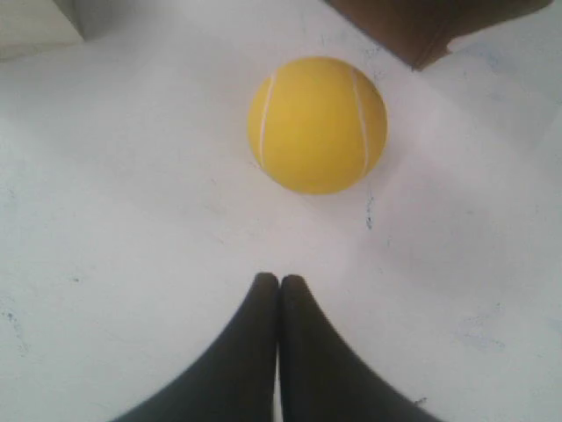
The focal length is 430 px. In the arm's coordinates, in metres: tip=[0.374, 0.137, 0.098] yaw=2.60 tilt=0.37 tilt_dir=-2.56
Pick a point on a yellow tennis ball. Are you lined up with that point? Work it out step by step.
Yellow tennis ball: at (317, 118)
Spot straight below the gripper: (243, 254)
Offset right in the image ≈ 0.021 m
Offset up in the image ≈ 0.059 m
Image right, in the arm's axes = (cos(yaw), sin(yaw)) = (cos(2.60), sin(2.60)) = (-0.857, 0.516)
Image up, in the arm's axes = (-sin(yaw), cos(yaw)) = (-0.516, -0.857)
Move = offset right × image right + offset up × image up = 0.021 × (-0.857, 0.516) + 0.059 × (-0.516, -0.857) = (-0.048, -0.040) m
Target = tip + move = (0.374, 0.137) + (-0.048, -0.040) = (0.326, 0.097) m
Distance to move = √((-0.048)² + (-0.040)²) = 0.062 m
Lined up (within 0.02 m)? 0.062 ≥ 0.02, so no
